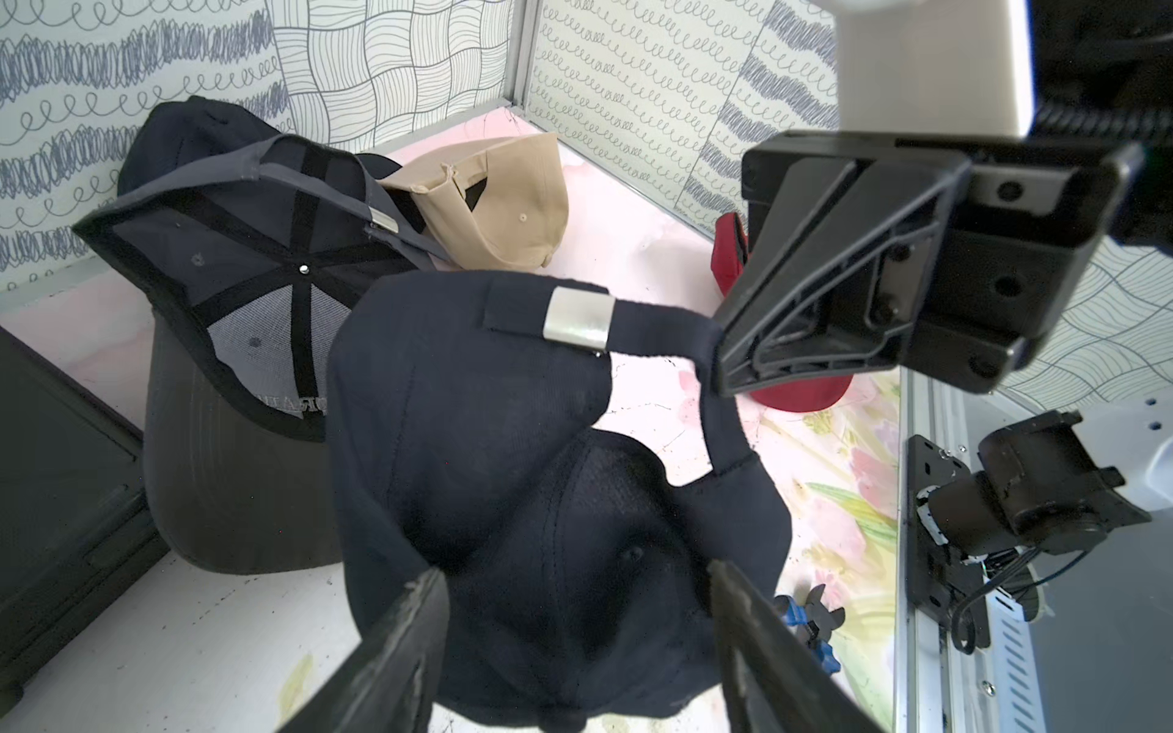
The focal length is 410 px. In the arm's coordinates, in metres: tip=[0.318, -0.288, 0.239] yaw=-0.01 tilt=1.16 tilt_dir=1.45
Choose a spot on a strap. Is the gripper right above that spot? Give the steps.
Strap: at (661, 320)
Spot straight below the gripper: (491, 668)
Gap right in the image ≈ 0.016 m
Gap up in the image ≈ 0.059 m
Image right, in the arm's axes = (cos(yaw), sin(yaw)) = (cos(-0.01), sin(-0.01)) = (1.000, -0.010)
Image up, in the arm's axes = (-sin(yaw), cos(yaw)) = (0.010, 1.000)
Move = gap right · image right + gap up · image up = 0.016 · (1.000, -0.010) + 0.059 · (0.010, 1.000) = (0.017, 0.059) m
Goal = tip + move = (0.318, -0.288) + (0.017, 0.059) = (0.335, -0.229) m
Distance to move = √(0.017² + 0.059²) = 0.061 m
Lined up (within 0.02 m)? 0.061 ≥ 0.02, so no
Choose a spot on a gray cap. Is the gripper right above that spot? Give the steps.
Gray cap: at (253, 273)
Spot straight below the gripper: (491, 668)
Gap right in the image ≈ -0.222 m
Gap up in the image ≈ 0.234 m
Image right, in the arm's axes = (cos(yaw), sin(yaw)) = (cos(-0.01), sin(-0.01)) = (1.000, -0.010)
Image up, in the arm's axes = (-sin(yaw), cos(yaw)) = (0.010, 1.000)
Move = gap right · image right + gap up · image up = -0.222 · (1.000, -0.010) + 0.234 · (0.010, 1.000) = (-0.220, 0.236) m
Goal = tip + move = (0.318, -0.288) + (-0.220, 0.236) = (0.098, -0.052) m
Distance to move = √((-0.220)² + 0.236²) = 0.323 m
Lined up (within 0.02 m)? 0.323 ≥ 0.02, so no
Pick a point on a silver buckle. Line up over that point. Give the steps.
Silver buckle: at (579, 317)
Spot straight below the gripper: (491, 668)
Gap right in the image ≈ -0.007 m (measured in the arm's xy plane; from this camera angle, the point appears right of the landing spot)
Gap up in the image ≈ 0.058 m
Image right, in the arm's axes = (cos(yaw), sin(yaw)) = (cos(-0.01), sin(-0.01)) = (1.000, -0.010)
Image up, in the arm's axes = (-sin(yaw), cos(yaw)) = (0.010, 1.000)
Move = gap right · image right + gap up · image up = -0.007 · (1.000, -0.010) + 0.058 · (0.010, 1.000) = (-0.006, 0.058) m
Goal = tip + move = (0.318, -0.288) + (-0.006, 0.058) = (0.312, -0.230) m
Distance to move = √((-0.006)² + 0.058²) = 0.058 m
Lined up before the move (within 0.02 m)? 0.058 ≥ 0.02, so no
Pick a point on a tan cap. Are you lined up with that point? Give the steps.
Tan cap: at (507, 203)
Spot straight below the gripper: (491, 668)
Gap right in the image ≈ -0.039 m (measured in the arm's xy plane; from this camera angle, the point appears right of the landing spot)
Gap up in the image ≈ 0.407 m
Image right, in the arm's axes = (cos(yaw), sin(yaw)) = (cos(-0.01), sin(-0.01)) = (1.000, -0.010)
Image up, in the arm's axes = (-sin(yaw), cos(yaw)) = (0.010, 1.000)
Move = gap right · image right + gap up · image up = -0.039 · (1.000, -0.010) + 0.407 · (0.010, 1.000) = (-0.035, 0.407) m
Goal = tip + move = (0.318, -0.288) + (-0.035, 0.407) = (0.283, 0.119) m
Distance to move = √((-0.035)² + 0.407²) = 0.409 m
Lined up (within 0.02 m)? 0.409 ≥ 0.02, so no
